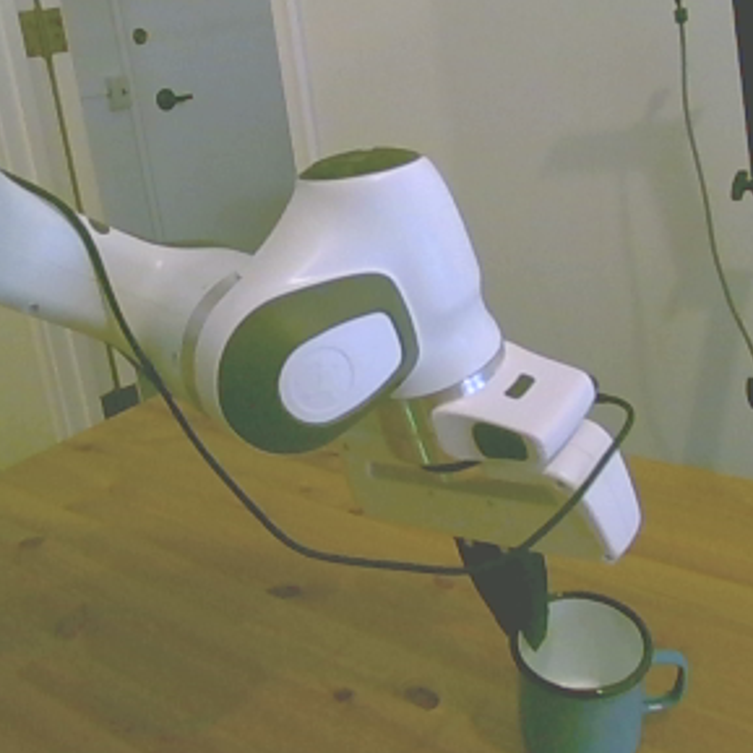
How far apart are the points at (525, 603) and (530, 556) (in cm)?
3.5
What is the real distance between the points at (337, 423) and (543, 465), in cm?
12.1
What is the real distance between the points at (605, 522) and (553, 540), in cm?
4.5
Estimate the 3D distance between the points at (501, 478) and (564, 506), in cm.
4.1
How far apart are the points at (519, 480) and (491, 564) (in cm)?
9.0
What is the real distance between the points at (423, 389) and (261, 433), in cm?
10.2
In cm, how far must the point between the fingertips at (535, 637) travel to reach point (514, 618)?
2.7
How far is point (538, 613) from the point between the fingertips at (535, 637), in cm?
3.2
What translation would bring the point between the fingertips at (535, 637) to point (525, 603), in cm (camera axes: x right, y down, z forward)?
-1.1, -3.2, -3.0
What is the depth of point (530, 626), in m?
0.663
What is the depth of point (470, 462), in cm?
60.2
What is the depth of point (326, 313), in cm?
51.0
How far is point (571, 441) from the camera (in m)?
0.570
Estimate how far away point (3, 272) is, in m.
0.538
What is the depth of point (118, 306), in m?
0.587
